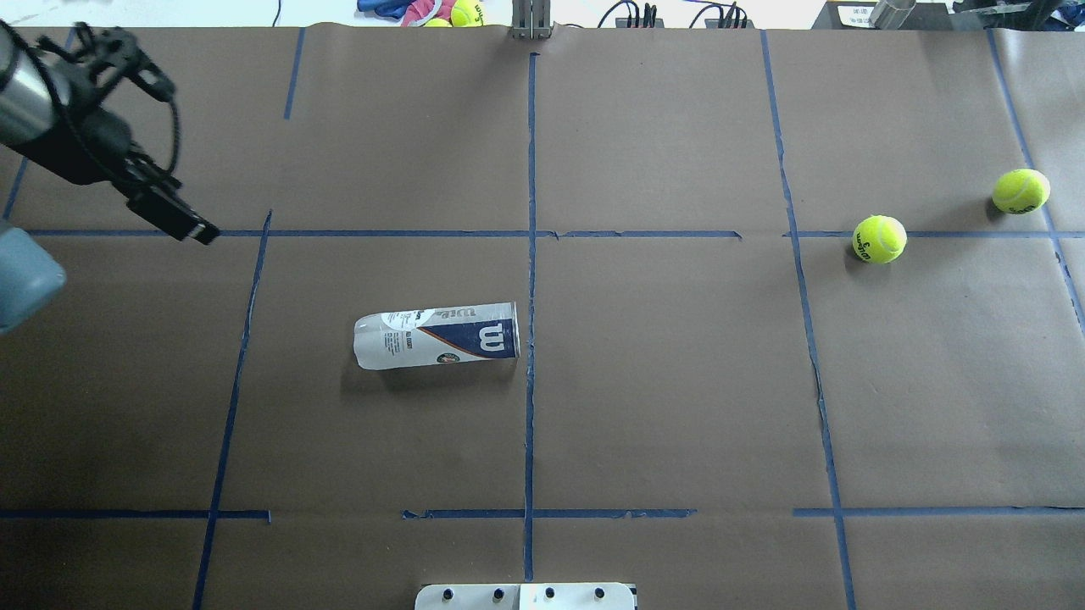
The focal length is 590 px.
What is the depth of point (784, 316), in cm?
85.4
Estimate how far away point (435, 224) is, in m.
0.899
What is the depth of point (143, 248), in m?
0.885
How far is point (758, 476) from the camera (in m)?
0.775
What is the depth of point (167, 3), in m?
1.193
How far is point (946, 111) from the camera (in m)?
0.981
